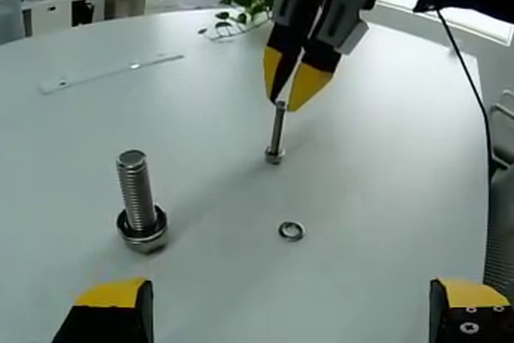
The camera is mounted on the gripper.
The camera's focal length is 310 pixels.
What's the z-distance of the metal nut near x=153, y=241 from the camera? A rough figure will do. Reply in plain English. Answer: The metal nut near x=153, y=241 sits 0.19 metres from the camera.
